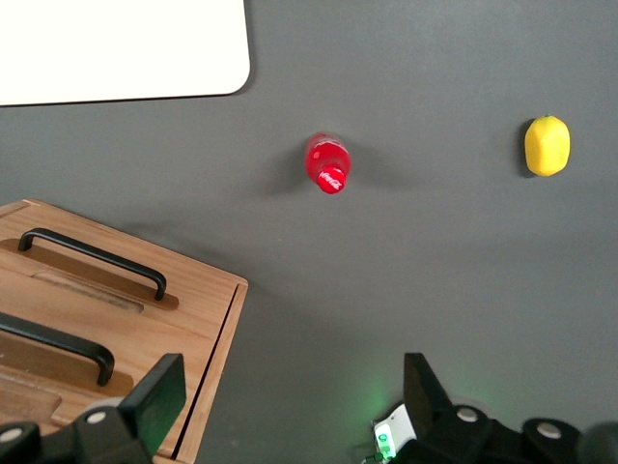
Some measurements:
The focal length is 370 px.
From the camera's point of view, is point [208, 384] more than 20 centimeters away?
yep
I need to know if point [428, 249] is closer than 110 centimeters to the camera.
yep
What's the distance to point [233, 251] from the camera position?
56.9 centimeters
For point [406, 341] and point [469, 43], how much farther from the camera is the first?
16.8 centimeters
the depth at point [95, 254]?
42.1 centimeters
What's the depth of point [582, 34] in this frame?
47.6 centimeters
